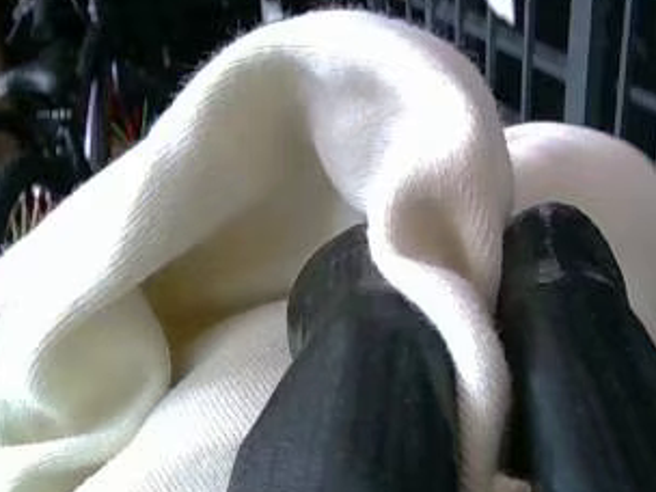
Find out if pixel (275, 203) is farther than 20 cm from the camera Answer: Nope.
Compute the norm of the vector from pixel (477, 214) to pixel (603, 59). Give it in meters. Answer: 1.065 m.
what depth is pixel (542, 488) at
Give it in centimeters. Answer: 6.1 cm.
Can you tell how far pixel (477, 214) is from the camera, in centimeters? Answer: 7.8 cm.
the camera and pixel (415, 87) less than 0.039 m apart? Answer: Nope.
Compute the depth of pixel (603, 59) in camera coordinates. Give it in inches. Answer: 41.9 in.
